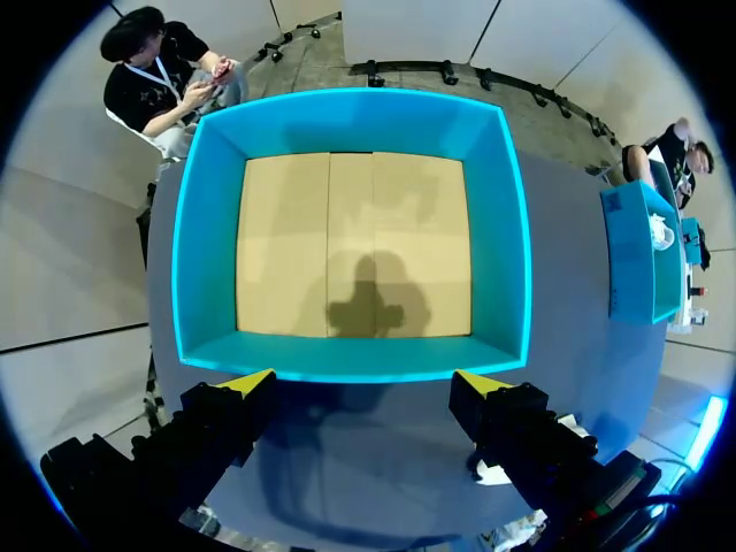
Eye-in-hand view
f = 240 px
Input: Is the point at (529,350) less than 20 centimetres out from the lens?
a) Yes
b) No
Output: b
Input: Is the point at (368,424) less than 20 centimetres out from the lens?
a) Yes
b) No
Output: b
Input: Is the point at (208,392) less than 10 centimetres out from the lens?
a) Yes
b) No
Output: a
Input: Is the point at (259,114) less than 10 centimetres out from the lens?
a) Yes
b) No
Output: b
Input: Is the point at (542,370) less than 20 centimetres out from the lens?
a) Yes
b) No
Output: b
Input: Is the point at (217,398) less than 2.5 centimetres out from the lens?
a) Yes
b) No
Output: b
